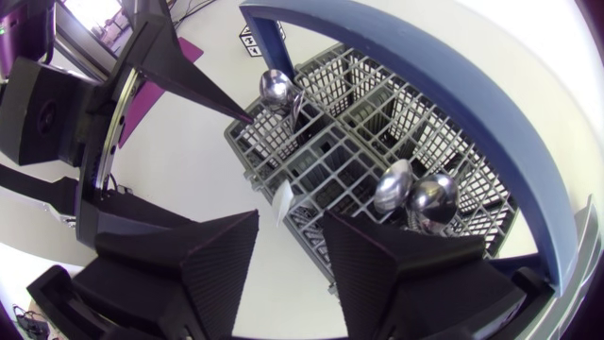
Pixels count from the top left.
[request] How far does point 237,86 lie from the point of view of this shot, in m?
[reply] 0.374
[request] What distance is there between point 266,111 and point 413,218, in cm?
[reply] 13.8
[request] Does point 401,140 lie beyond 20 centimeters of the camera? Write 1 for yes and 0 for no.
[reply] 0
